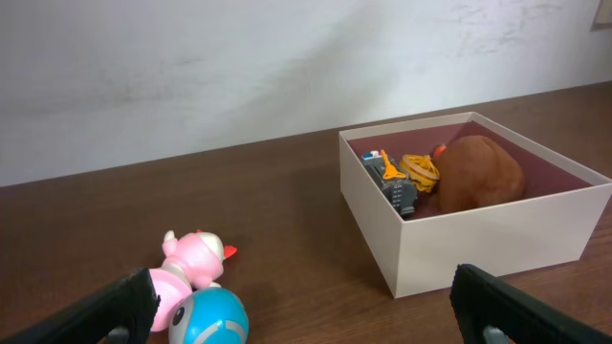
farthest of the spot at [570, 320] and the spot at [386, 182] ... spot at [386, 182]
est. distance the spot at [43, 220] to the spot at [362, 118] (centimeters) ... 58.2
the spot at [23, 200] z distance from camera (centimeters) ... 51.0
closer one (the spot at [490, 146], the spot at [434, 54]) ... spot at [490, 146]
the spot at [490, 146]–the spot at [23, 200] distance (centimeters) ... 69.9
